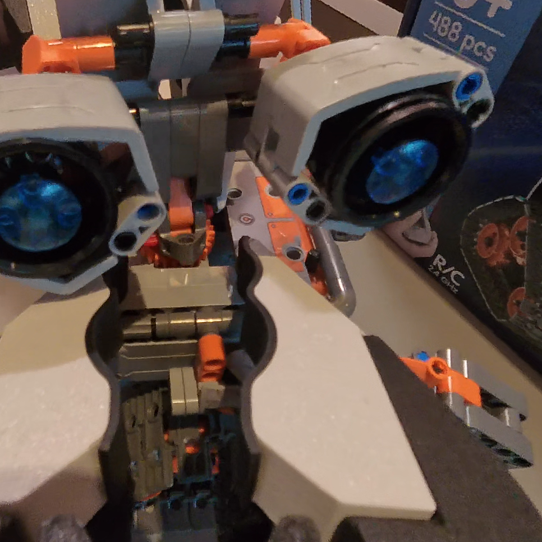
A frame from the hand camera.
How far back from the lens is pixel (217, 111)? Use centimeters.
About 10.7 cm from the camera.
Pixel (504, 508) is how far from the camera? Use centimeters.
Depth: 6.9 cm.
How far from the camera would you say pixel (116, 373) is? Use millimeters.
That's 124 mm.
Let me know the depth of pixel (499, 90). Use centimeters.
Somewhere near 23.6 cm.
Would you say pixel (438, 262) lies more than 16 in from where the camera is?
no
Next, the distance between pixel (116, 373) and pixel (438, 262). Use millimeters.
I get 238 mm.
